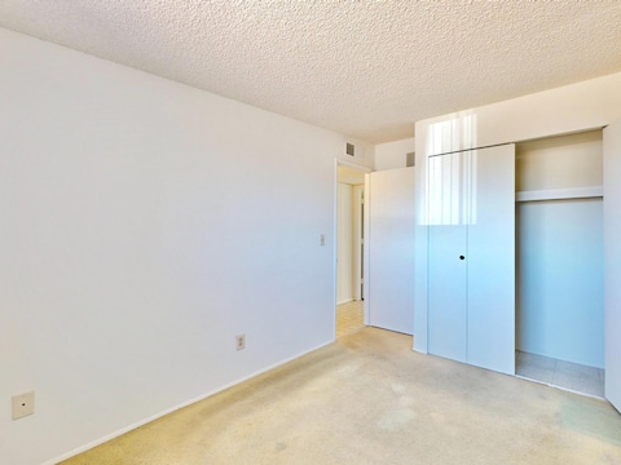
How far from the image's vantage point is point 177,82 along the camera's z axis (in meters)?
2.30

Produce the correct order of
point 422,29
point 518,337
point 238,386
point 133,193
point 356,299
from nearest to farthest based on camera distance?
point 422,29
point 133,193
point 238,386
point 518,337
point 356,299

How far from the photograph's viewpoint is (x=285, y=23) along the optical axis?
65.4 inches

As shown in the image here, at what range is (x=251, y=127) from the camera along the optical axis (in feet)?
9.12

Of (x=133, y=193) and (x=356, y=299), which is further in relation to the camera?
(x=356, y=299)

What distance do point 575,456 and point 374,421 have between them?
3.53 ft

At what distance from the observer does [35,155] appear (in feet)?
5.75

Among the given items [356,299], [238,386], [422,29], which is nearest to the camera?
[422,29]

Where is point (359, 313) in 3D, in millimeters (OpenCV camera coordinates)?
(716, 1184, 4699)

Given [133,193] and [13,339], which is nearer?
[13,339]

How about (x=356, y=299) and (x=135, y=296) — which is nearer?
(x=135, y=296)

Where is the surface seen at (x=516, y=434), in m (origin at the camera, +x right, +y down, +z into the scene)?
(1.24, 1.22, 1.91)

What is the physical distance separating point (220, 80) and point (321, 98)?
80 cm

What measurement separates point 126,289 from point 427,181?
9.02 ft

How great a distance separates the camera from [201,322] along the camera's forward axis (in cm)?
244

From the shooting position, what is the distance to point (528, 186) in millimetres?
3000

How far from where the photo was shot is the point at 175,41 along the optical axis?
1825 mm

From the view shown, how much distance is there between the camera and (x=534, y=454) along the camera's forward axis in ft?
5.72

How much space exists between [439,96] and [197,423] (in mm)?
2971

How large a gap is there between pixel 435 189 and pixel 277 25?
2.14 metres

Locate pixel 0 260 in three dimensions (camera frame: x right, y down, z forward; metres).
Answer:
(-1.57, 0.14, 1.66)

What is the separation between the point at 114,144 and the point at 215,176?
71 centimetres

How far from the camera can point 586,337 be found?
2.81 m
